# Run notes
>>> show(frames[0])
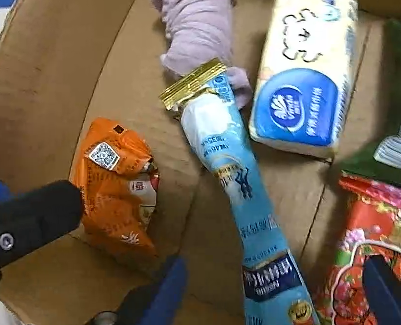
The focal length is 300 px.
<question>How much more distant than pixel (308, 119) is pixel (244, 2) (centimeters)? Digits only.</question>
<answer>7.9</answer>
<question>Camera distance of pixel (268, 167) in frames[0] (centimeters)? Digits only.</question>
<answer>19.0</answer>
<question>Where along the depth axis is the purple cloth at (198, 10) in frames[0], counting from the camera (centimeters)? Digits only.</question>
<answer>16.3</answer>
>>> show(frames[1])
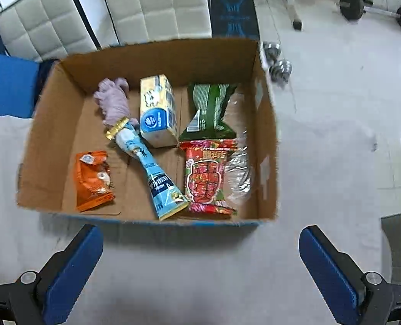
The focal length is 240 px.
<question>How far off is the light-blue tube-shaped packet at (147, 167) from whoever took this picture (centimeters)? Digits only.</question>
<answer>30.5</answer>
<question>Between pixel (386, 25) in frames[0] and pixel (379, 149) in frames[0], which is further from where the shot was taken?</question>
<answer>pixel (386, 25) in frames[0]</answer>
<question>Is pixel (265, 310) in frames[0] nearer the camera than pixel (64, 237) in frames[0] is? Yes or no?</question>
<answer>Yes</answer>
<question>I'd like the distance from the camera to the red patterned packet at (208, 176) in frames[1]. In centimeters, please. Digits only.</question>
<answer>31.2</answer>
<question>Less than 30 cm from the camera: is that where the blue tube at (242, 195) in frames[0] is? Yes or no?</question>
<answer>Yes</answer>
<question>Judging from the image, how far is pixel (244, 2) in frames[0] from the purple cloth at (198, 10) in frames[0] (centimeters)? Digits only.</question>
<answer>6.1</answer>
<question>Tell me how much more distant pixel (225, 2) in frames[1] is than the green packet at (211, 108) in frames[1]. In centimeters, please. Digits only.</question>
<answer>91.7</answer>
